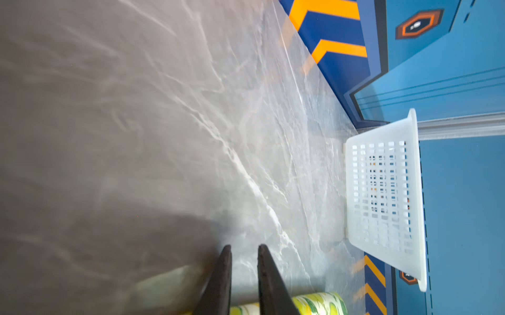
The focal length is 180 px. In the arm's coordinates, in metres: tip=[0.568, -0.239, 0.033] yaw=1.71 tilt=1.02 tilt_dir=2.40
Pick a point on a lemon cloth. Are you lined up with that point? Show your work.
Lemon cloth: pixel (314, 302)
Going straight down, the gripper lands at: (227, 250)
Error right in the image ≈ 0.100 m
Error up in the image ≈ -0.071 m
Image right, in the arm's axes = (cos(yaw), sin(yaw)) = (cos(1.71), sin(1.71)) = (-0.139, 0.990)
Image up, in the arm's axes = (-sin(yaw), cos(yaw)) = (-0.990, -0.139)
Move = error right × image right + error up × image up = 0.100 × (-0.139, 0.990) + (-0.071) × (-0.990, -0.139) = (0.056, 0.109) m
Target = tip + move = (0.568, -0.239) + (0.056, 0.109) = (0.624, -0.130) m
Length of the move = √(0.056² + 0.109²) = 0.123 m
Lined up (within 0.02 m)? 0.123 ≥ 0.02, so no
